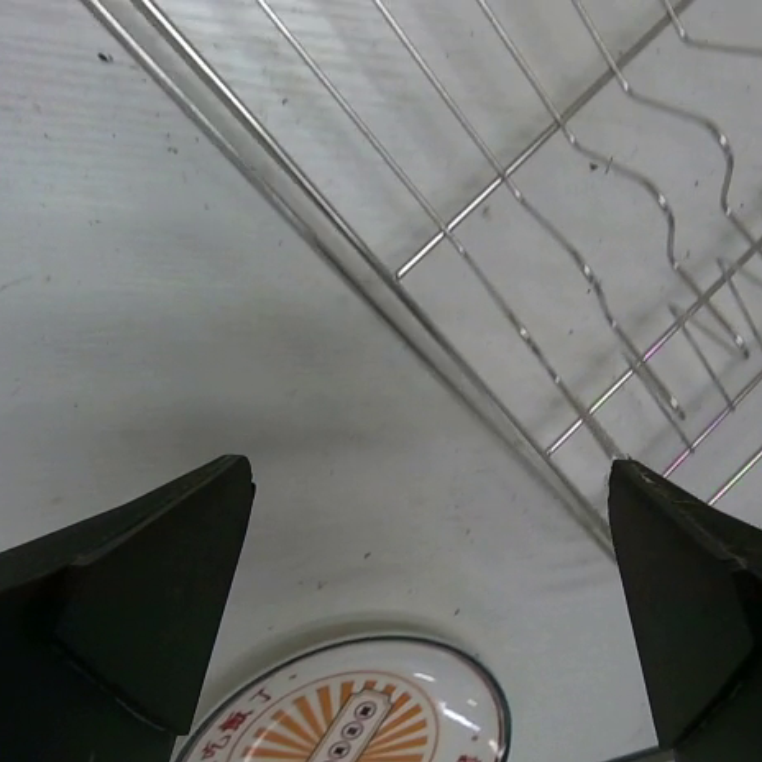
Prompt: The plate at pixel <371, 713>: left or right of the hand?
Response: Left!

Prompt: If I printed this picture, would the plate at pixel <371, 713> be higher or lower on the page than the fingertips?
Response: The plate at pixel <371, 713> is lower in the picture.

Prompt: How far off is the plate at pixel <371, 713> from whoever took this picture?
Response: 328 millimeters, roughly.

